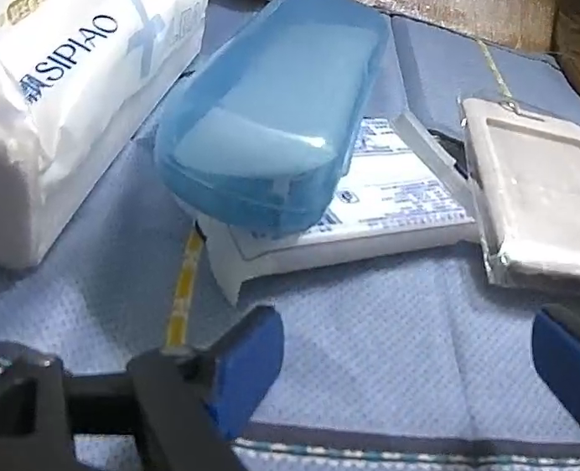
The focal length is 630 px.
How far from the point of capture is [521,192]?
232mm

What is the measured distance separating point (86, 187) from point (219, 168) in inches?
2.09

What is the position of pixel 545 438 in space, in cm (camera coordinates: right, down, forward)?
(7.1, 6.0, 16.3)

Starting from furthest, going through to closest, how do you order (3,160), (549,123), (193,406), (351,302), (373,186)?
(549,123) > (373,186) > (351,302) > (3,160) > (193,406)

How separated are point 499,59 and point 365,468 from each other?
1.102 feet

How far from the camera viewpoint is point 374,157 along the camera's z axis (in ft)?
0.758

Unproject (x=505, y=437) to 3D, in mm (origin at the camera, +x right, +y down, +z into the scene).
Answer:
(58, 58, 161)

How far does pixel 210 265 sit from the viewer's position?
189 millimetres

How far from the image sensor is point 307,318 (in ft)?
0.600

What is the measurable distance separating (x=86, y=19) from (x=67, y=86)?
30 millimetres

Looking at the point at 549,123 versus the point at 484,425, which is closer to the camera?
the point at 484,425

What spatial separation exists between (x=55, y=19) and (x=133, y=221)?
2.60 inches

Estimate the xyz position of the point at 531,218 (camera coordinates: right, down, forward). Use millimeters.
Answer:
(90, -6, 220)

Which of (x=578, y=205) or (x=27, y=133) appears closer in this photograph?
(x=27, y=133)

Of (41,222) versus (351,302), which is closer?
(41,222)

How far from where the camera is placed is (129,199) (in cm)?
19.9

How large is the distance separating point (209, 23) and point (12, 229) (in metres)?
0.203

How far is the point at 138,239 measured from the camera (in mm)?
188

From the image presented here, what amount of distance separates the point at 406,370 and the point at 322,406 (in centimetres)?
2.9

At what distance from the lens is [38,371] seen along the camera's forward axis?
0.316ft

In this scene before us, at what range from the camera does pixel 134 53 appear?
197 mm

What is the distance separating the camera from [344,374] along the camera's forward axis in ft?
0.556

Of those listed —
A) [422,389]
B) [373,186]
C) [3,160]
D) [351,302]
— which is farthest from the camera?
[373,186]
